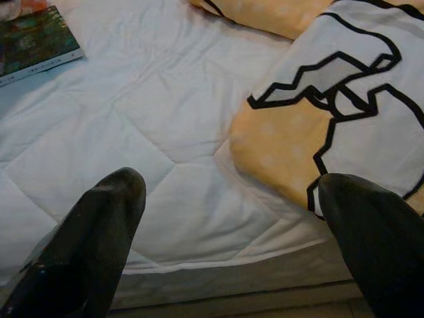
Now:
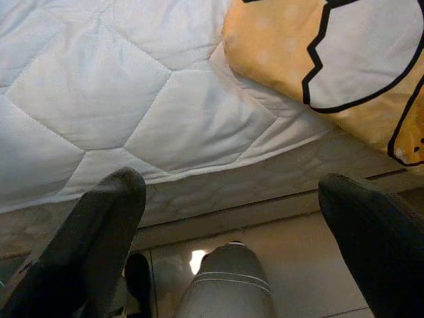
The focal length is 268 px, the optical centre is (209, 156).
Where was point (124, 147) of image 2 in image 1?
hidden
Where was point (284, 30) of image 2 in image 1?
[290, 137]
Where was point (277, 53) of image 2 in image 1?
[282, 159]
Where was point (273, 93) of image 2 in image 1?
[276, 194]
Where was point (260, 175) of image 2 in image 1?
[258, 271]
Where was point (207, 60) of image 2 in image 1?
[212, 156]
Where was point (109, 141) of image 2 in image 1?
hidden
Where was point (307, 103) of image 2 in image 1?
[312, 210]
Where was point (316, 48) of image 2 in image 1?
[322, 157]
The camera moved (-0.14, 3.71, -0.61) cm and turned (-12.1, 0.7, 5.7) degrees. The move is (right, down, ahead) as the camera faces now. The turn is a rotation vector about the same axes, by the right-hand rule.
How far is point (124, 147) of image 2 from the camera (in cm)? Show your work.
Same point in image 1: hidden, so can't triangulate
Estimated depth ≈ 26.1 cm
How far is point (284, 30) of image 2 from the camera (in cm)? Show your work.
Same point in image 1: (290, 137)
Lens distortion: small
Without the rotation = (290, 137) rotated by (12.1, -0.7, -5.7) degrees = (284, 70)
Disparity in y = 70 − 30 = 40 px
Pixels from centre = 70 − 156 = -86 px
Depth = (focal length × move down − pixels from centre × move ahead) / disparity = (268 × 3.71 − (-86) × (-0.61)) / 40 = (994.28 − 52.46) / 40 = 941.82 / 40 = 23.5 cm
